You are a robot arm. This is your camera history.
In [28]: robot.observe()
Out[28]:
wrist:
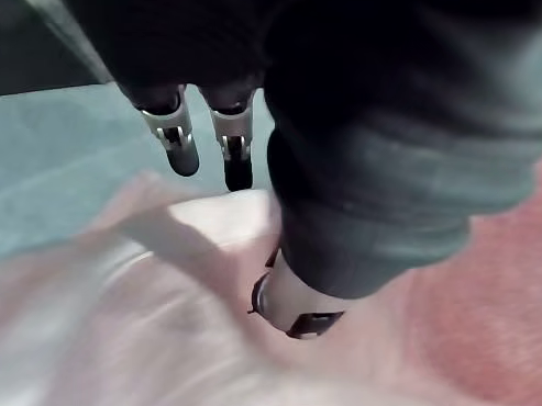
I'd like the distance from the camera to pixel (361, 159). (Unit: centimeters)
Roughly 5.7 centimetres from the viewpoint.
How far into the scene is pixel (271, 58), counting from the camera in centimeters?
Close to 6.4 centimetres.
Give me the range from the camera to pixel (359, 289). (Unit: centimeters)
Roughly 7.8 centimetres.
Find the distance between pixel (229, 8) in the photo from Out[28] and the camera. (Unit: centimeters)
Depth: 6.7 centimetres.
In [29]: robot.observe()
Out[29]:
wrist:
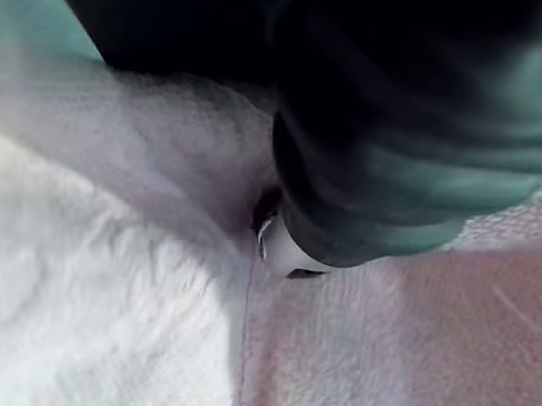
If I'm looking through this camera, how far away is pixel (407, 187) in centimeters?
6.1 centimetres from the camera.
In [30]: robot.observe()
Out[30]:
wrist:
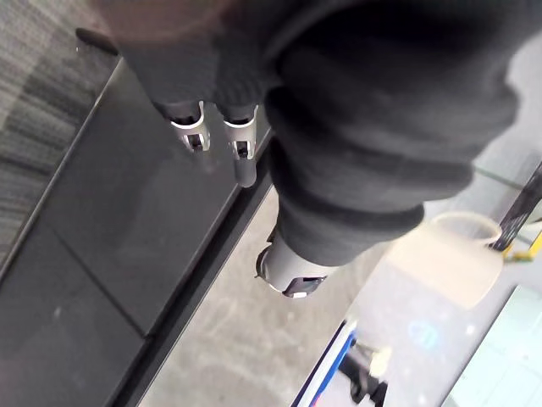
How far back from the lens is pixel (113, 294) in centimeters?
Approximately 31.8 centimetres.
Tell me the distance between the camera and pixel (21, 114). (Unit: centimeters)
It's 54.4 centimetres away.
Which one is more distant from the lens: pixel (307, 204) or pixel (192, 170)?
It's pixel (192, 170).
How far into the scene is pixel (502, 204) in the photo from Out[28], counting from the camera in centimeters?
I'd estimate 6.3 centimetres.
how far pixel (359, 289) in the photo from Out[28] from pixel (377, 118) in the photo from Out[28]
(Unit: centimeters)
roughly 4.2 centimetres
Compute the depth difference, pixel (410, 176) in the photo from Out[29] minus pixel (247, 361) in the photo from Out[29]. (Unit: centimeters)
Just about -3.9 centimetres.
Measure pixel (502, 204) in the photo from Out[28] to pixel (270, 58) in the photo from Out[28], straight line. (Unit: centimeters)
That's roughly 5.3 centimetres.
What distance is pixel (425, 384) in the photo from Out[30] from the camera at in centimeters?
Its depth is about 60.3 centimetres.
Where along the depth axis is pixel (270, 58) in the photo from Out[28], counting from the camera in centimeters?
Close to 6.5 centimetres.
